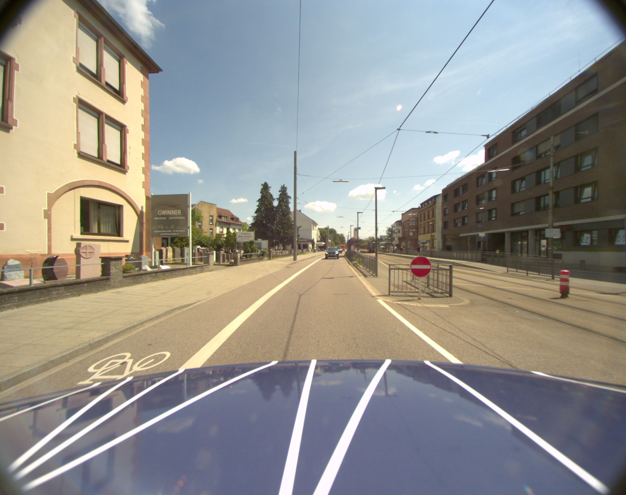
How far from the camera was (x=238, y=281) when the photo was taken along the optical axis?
10.9 metres

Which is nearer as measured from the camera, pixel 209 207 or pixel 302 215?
pixel 209 207

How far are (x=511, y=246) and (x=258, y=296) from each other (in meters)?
38.0

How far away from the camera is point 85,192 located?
8.94 metres

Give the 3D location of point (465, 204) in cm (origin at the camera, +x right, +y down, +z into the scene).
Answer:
(2775, -833, 4042)

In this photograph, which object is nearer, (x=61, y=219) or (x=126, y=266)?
(x=126, y=266)

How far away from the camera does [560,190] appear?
2194cm

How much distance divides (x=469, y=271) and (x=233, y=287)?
1548cm

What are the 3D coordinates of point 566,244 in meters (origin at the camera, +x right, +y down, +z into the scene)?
(24.54, -0.53, 21.39)

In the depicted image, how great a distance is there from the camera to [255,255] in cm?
2252

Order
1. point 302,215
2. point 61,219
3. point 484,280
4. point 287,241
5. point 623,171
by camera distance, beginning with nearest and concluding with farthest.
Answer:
1. point 61,219
2. point 484,280
3. point 623,171
4. point 287,241
5. point 302,215

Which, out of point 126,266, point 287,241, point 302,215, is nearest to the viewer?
point 126,266

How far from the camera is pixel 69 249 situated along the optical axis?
8.39 metres

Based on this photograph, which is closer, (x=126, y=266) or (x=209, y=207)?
(x=126, y=266)

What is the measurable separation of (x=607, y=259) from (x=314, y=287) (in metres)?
24.2

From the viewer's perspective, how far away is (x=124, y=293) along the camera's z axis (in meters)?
7.21

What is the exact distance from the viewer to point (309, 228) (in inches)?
2775

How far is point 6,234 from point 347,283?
11466mm

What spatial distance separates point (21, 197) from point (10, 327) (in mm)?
5479

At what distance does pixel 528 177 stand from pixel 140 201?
123 ft

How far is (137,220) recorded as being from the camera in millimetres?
11313

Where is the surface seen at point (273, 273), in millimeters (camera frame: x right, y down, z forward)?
(-2616, 1530, 14001)

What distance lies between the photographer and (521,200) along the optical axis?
1057 inches
